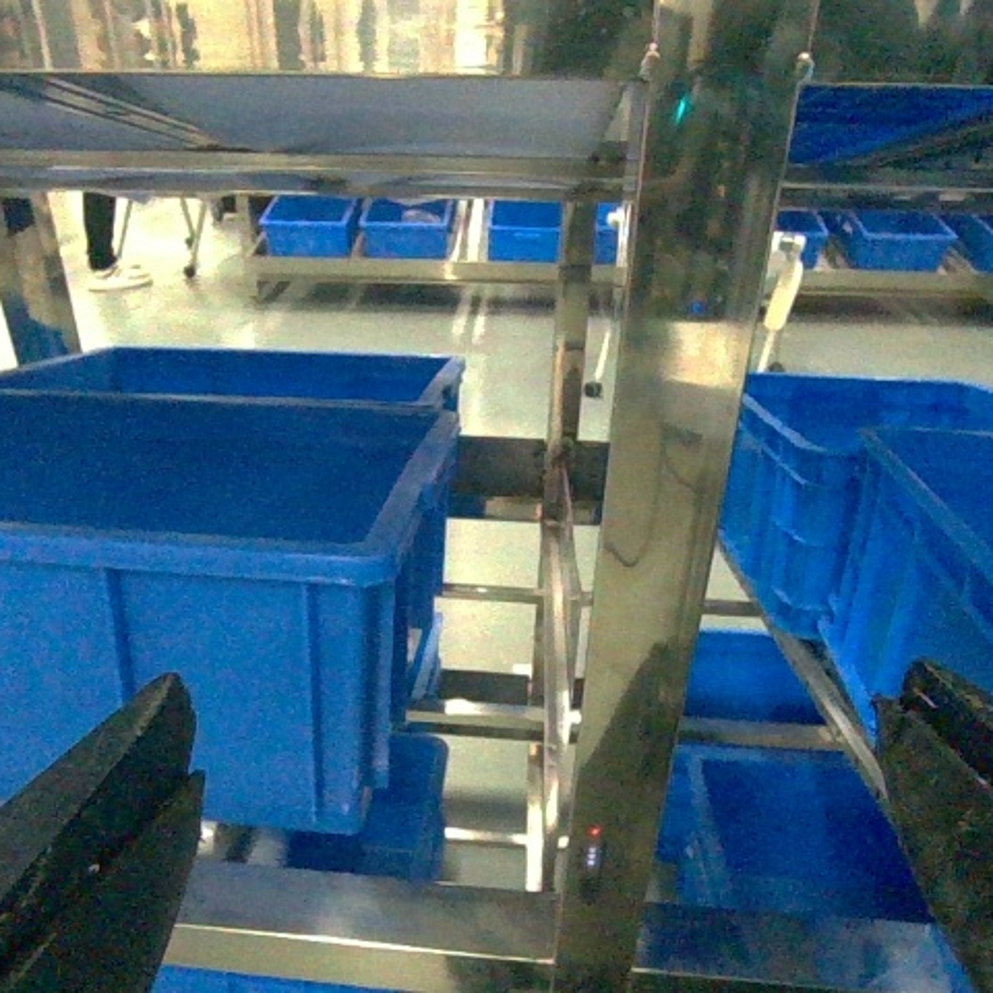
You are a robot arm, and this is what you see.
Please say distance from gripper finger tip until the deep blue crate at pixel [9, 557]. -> About 37.7 cm.
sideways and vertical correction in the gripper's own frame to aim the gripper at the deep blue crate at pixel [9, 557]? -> Left: 22.9 cm, down: 14.9 cm.
